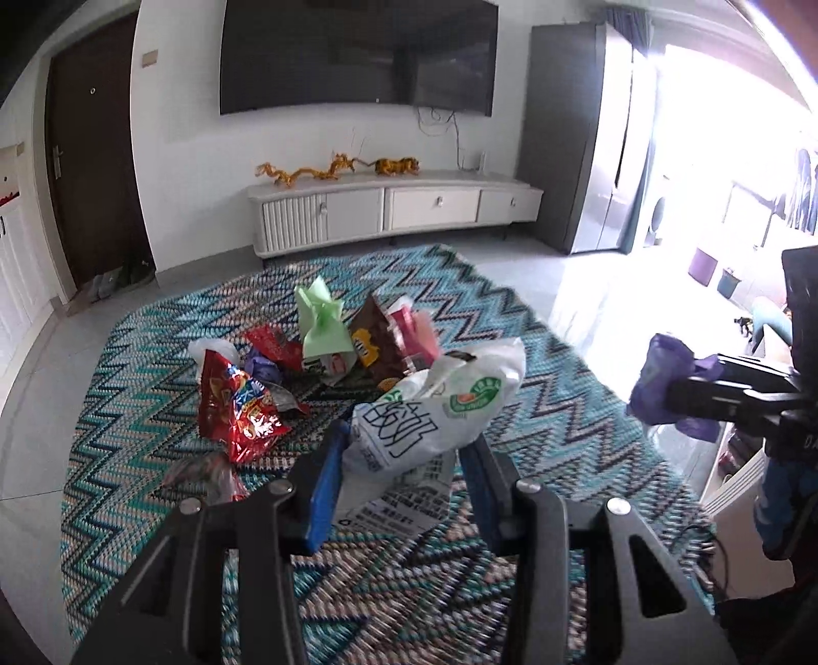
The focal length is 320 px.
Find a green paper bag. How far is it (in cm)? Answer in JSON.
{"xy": [325, 335], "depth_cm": 26.1}
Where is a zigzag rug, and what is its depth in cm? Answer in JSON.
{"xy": [427, 599], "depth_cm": 14.6}
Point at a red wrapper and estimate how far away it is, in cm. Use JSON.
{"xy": [236, 409], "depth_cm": 19.6}
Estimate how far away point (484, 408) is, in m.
0.102
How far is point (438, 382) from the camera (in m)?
0.110
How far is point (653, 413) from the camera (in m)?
0.113
